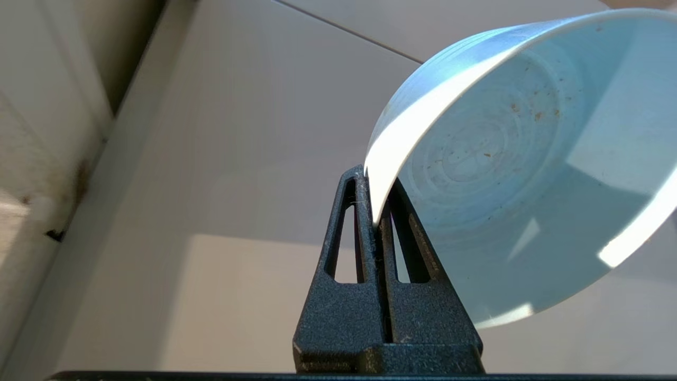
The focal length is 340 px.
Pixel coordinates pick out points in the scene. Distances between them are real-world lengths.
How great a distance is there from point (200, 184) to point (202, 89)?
0.259ft

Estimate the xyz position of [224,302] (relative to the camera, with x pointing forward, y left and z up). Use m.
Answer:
(0.221, 0.072, -0.068)

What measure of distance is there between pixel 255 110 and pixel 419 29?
0.822ft

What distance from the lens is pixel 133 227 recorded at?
21.3 centimetres

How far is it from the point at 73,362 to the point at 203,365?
2.60 inches

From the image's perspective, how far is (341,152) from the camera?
301mm

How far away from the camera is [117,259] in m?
0.204

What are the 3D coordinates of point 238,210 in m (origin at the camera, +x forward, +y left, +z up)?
(0.245, 0.070, -0.010)

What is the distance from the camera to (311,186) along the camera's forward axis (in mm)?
277

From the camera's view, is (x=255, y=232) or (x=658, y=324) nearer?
(x=255, y=232)

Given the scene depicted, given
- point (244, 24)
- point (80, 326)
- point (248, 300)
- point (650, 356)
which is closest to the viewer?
point (80, 326)

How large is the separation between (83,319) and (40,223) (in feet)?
0.191

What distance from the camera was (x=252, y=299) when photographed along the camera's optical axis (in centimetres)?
22.9

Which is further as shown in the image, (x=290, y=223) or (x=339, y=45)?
(x=339, y=45)

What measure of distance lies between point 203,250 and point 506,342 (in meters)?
0.274

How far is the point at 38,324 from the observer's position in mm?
179

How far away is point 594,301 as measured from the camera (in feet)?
1.253

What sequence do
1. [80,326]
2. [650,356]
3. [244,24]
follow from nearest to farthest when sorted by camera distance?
1. [80,326]
2. [244,24]
3. [650,356]

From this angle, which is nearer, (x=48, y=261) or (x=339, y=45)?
(x=48, y=261)

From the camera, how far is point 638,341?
1.284 ft

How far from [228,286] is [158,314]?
0.042 metres

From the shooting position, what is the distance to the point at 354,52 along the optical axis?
35.0cm

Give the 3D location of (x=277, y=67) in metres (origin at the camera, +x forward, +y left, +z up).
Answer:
(0.302, 0.052, 0.113)
